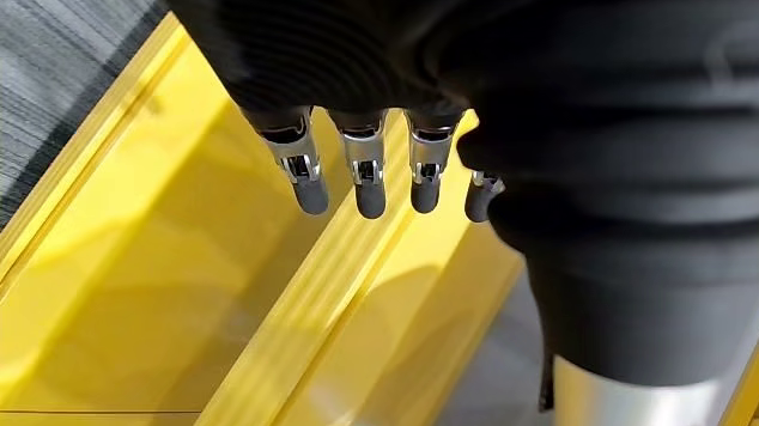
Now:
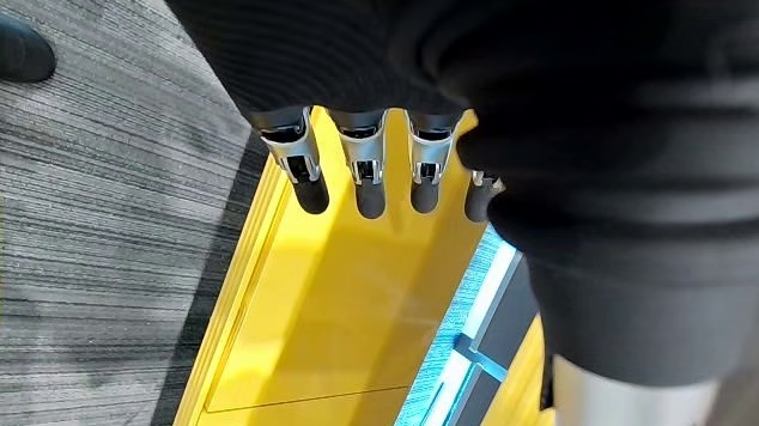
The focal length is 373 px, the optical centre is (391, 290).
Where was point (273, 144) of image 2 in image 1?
on the gripper
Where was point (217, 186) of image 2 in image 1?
[8, 151]
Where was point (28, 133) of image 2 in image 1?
out of view
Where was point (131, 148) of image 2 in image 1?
out of view
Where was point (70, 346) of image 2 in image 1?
out of view
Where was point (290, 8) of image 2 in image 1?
on the gripper
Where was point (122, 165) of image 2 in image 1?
out of view
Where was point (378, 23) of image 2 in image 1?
on the gripper
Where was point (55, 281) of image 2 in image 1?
out of view
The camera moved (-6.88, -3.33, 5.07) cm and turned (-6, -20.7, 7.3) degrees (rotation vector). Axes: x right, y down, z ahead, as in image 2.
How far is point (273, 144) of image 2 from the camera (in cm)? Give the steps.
Match in image 1: it moves with the camera, so can't triangulate
Depth: about 13.3 cm
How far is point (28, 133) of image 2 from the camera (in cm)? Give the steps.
Match in image 1: out of view, so can't triangulate
Depth: about 48.6 cm
